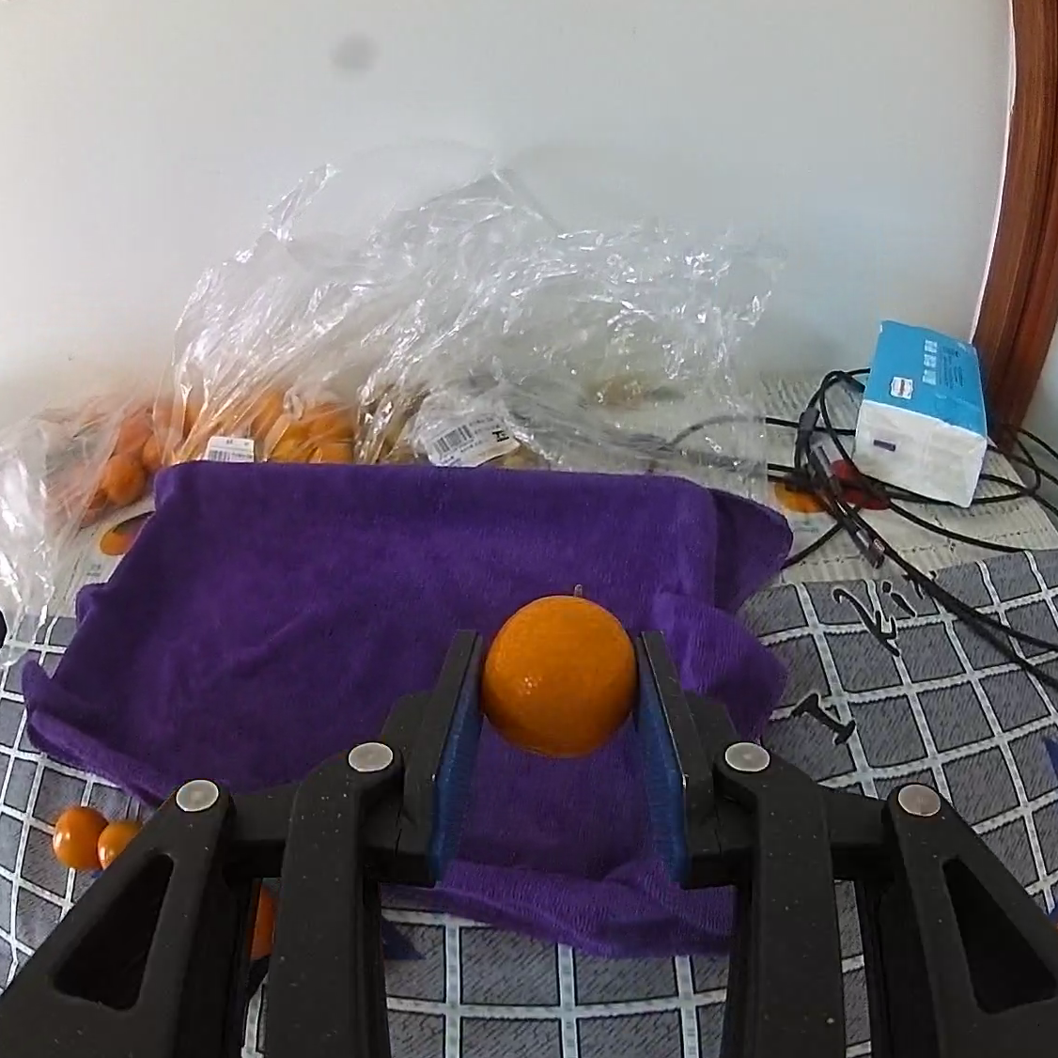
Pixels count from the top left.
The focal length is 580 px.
> Assuming grippers parked at each side edge of the image and the closer one picks things up, will the right gripper pick up the grey checked cloth at (904, 698)? Format: JSON
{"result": "yes"}
> Does the left half of the photo contain more or less of the grey checked cloth at (904, 698) than the right half? Format: JSON
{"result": "less"}
